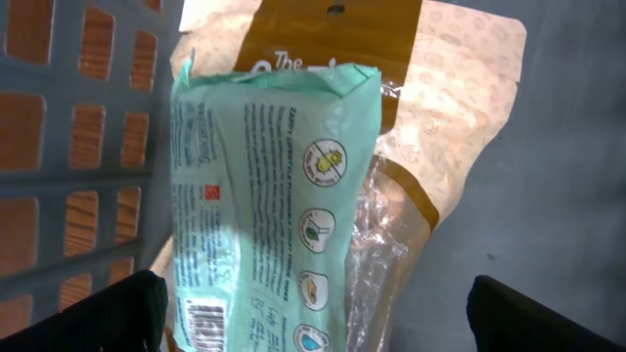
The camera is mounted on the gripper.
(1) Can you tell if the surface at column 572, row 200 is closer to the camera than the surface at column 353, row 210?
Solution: No
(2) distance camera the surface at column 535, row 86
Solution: 13.7 centimeters
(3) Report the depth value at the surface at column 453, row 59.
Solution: 12.2 centimeters
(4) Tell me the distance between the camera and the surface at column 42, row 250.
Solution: 11.8 centimeters
